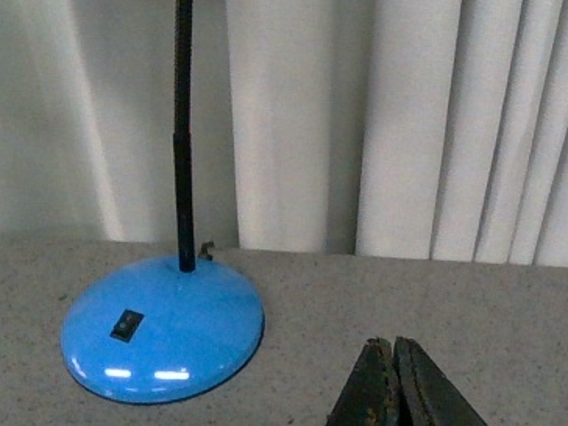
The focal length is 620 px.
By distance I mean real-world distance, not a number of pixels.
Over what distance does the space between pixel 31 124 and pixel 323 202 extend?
263 millimetres

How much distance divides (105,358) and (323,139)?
0.225 metres

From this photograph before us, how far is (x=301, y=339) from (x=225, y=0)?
9.58 inches

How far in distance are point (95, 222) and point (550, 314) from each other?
1.287 feet

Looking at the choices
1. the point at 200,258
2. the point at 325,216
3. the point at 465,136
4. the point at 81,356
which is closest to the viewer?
the point at 81,356

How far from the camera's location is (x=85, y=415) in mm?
392

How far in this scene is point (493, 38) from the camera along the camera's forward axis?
398mm

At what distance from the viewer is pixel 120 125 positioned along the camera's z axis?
19.34 inches

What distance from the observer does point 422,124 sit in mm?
444

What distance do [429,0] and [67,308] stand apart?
1.118ft

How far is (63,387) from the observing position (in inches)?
16.23

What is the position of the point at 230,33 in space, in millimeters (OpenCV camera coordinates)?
(-37, -126, 441)

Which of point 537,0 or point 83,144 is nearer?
point 537,0

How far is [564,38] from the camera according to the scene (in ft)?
1.304

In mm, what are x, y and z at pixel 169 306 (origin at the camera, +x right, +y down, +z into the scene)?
(-79, 65, 434)

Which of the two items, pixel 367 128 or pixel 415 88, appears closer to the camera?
pixel 415 88

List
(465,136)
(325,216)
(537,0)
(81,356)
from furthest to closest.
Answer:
(325,216)
(465,136)
(81,356)
(537,0)

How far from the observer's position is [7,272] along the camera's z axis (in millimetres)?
519

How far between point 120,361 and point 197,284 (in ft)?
0.261

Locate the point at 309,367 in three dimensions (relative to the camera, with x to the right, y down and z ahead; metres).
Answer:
(0.018, 0.105, 0.422)

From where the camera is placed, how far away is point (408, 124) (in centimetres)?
44.8

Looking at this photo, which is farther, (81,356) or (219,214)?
(219,214)

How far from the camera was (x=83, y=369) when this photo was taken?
40.9cm
